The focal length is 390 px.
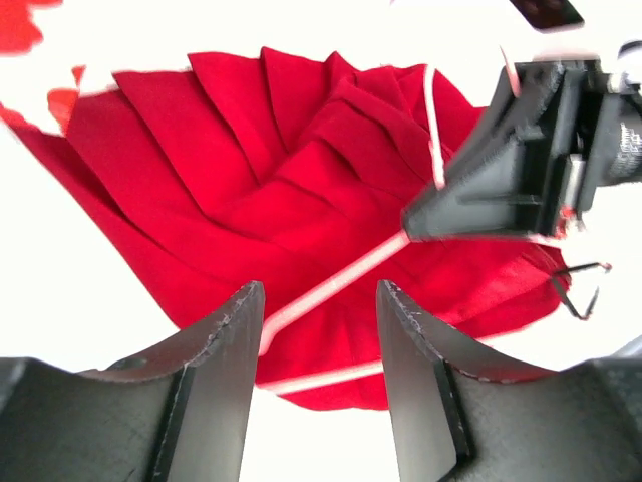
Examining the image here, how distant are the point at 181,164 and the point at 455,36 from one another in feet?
1.60

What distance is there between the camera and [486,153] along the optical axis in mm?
228

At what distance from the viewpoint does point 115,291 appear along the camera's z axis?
0.29 m

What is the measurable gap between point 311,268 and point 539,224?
7.22 inches

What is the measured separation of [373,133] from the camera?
38.8 centimetres

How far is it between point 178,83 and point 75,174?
13.0 centimetres

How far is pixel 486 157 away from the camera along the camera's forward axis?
0.740 ft

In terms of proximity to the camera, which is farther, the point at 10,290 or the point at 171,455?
the point at 10,290

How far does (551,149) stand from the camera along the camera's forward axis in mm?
216

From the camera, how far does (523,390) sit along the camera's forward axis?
0.144ft

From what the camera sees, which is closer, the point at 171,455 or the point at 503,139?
the point at 171,455

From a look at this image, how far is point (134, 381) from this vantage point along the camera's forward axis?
49 millimetres

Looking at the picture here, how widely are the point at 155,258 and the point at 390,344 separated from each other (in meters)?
0.24

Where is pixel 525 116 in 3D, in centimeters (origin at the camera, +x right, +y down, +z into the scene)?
(11.2, -7.1, 21.7)

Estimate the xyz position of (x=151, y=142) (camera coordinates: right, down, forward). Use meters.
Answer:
(-0.152, -0.090, 0.344)

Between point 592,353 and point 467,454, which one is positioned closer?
point 467,454

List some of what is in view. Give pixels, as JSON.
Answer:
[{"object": "skirt", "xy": [281, 161]}]

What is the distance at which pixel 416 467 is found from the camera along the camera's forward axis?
0.09m
